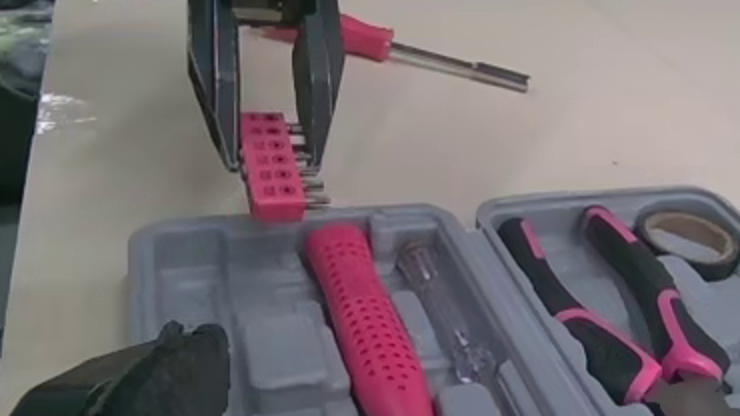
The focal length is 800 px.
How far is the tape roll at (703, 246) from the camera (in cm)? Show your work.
Physical size ≈ 4.2 cm
Edge pixels: (650, 216), (737, 266)
Size in pixels = sqrt((737 - 650)^2 + (266 - 216)^2) = 100 px
Distance from the camera = focal length * physical size / size in pixels = 800 * 4.2 / 100 = 33.6 cm
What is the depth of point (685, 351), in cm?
25.7
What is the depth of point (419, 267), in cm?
29.1
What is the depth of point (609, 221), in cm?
31.6
